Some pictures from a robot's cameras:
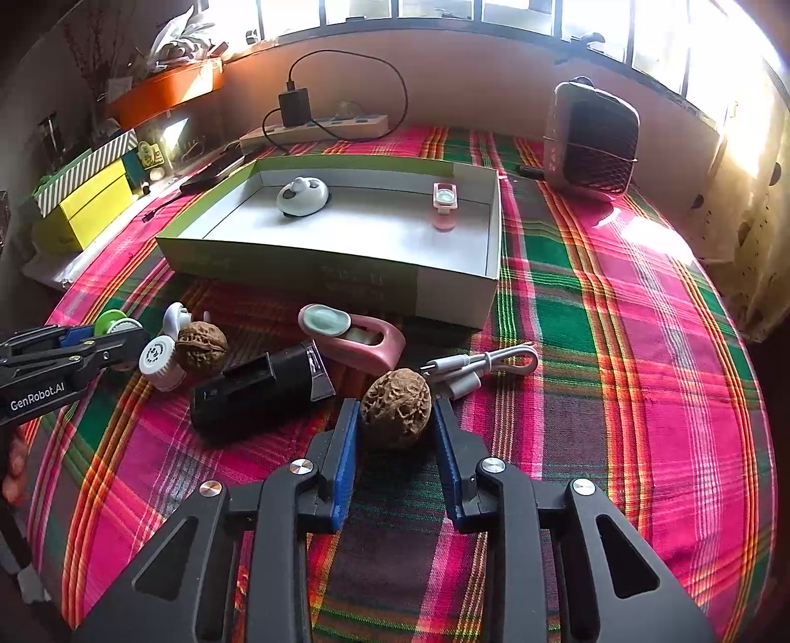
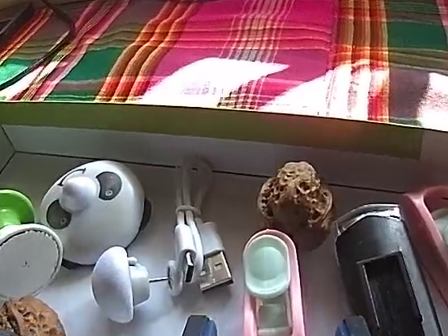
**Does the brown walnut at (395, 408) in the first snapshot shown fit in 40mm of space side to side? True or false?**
true

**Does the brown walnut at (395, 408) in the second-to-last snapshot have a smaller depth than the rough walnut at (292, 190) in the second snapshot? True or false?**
true

